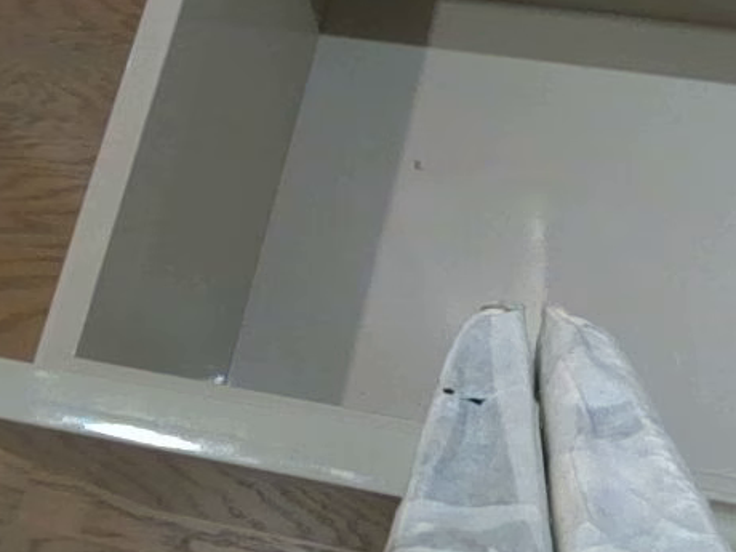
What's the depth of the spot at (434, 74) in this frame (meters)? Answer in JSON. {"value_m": 0.585}
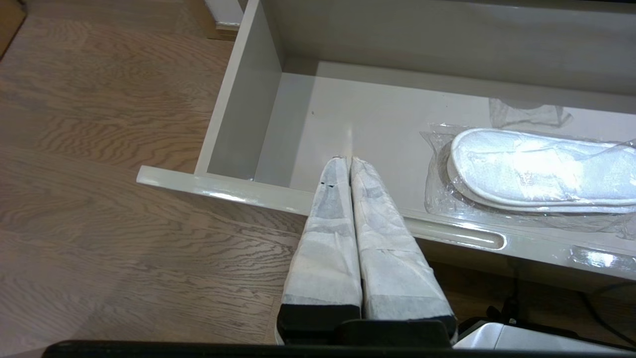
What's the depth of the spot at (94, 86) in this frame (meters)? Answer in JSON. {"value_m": 1.130}
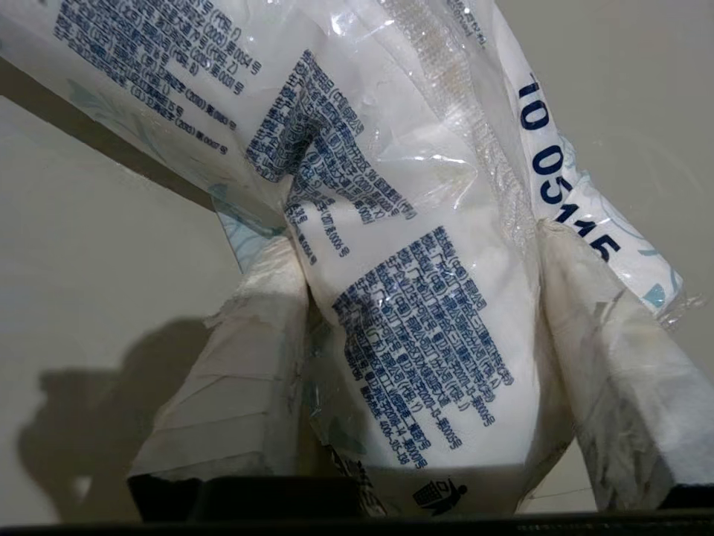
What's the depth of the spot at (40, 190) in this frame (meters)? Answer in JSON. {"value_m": 0.296}
